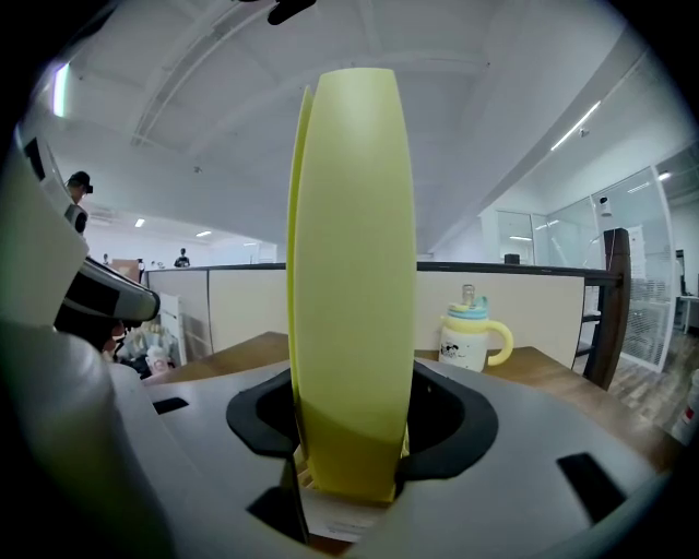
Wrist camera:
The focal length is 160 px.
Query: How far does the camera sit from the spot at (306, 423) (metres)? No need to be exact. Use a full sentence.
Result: The spot at (306, 423) has a depth from the camera of 0.06m.
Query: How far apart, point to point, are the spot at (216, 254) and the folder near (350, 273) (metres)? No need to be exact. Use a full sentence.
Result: Going straight from the spot at (216, 254) to the folder near (350, 273) covers 6.26m.
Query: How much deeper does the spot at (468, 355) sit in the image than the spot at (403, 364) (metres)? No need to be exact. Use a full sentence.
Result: The camera's distance to the spot at (468, 355) is greater than its distance to the spot at (403, 364) by 0.25m.
